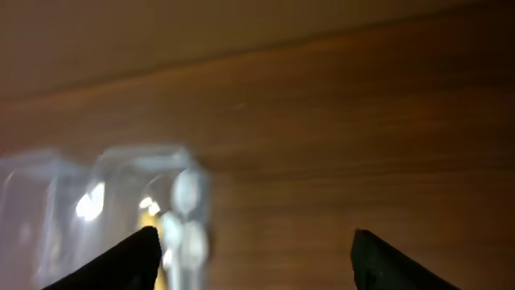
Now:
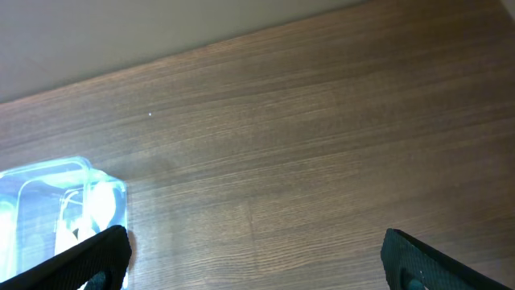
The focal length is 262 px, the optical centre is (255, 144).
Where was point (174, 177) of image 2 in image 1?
[258, 176]
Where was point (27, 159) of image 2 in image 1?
[116, 138]
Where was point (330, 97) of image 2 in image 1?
[438, 111]
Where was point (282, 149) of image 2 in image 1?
[380, 161]
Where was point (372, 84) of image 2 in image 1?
[493, 101]
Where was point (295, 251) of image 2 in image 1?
hidden
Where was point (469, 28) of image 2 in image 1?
out of view
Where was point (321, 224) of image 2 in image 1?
[421, 250]
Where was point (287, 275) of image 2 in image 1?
out of view
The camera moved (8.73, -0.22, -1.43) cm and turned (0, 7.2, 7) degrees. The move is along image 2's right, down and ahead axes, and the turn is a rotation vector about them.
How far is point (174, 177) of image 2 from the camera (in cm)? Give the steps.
In image 1: (258, 176)
Lens distortion: small
Corrected for the turn = (258, 176) rotated by (0, -7.2, -7) degrees = (229, 178)
Disparity in x = 229 − 174 = 55 px
Pixels from centre = 229 − 255 = -26 px
Depth = (focal length × move right − pixels from centre × move ahead) / disparity = (262 × 8.73 − (-26) × (-1.43)) / 55 = (2287.26 − 37.18) / 55 = 2250.08 / 55 = 40.9 cm
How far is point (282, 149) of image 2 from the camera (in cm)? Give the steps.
In image 1: (380, 161)
Lens distortion: small
Corrected for the turn = (380, 161) rotated by (0, -7.2, -7) degrees = (343, 148)
Disparity in x = 343 − 282 = 61 px
Pixels from centre = 343 − 255 = 88 px
Depth = (focal length × move right − pixels from centre × move ahead) / disparity = (262 × 8.73 − 88 × (-1.43)) / 61 = (2287.26 − (-125.84)) / 61 = 2413.1 / 61 = 39.6 cm
